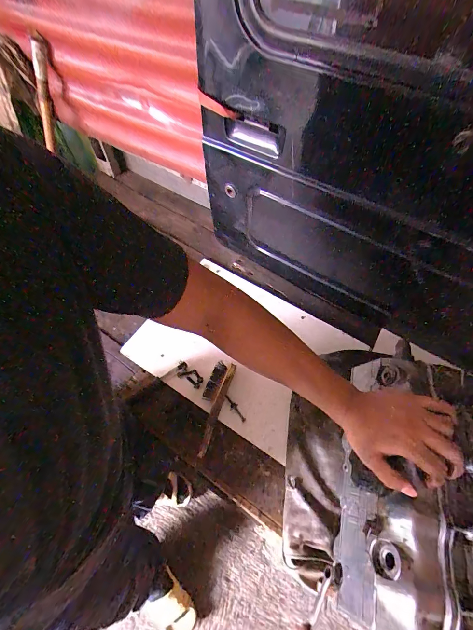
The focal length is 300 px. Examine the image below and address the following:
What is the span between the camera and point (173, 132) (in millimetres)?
787

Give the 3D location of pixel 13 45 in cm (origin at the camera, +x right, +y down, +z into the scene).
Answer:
(-57.9, -70.2, 79.0)

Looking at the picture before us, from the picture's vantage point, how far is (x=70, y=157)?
984 millimetres

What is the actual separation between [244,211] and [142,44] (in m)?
0.408

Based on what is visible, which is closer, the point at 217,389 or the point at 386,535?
the point at 386,535

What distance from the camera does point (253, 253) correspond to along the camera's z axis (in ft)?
2.863

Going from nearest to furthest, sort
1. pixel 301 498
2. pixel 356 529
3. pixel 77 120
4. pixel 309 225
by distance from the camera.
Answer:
pixel 356 529, pixel 301 498, pixel 309 225, pixel 77 120

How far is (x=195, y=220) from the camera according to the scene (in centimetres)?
104.4

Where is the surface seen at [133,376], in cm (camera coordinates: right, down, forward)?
(-24.7, 14.9, 73.1)

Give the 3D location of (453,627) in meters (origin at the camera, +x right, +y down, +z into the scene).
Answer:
(0.215, 0.309, 0.301)

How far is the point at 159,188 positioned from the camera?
105.0 centimetres

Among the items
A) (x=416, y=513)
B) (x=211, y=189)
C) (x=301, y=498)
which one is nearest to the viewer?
(x=416, y=513)

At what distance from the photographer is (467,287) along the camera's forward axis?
0.532 meters

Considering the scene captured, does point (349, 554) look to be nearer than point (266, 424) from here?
Yes

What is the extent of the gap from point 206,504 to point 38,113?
1424 millimetres

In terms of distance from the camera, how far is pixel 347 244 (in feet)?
2.138

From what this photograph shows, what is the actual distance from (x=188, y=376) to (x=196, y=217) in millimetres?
570

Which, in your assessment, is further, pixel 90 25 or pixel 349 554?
pixel 90 25

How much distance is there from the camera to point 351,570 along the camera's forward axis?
361mm

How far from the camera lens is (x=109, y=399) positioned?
0.719 m

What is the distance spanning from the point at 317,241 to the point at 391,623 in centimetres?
61.8

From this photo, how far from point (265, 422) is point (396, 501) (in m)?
0.337

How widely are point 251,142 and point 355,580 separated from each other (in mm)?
675
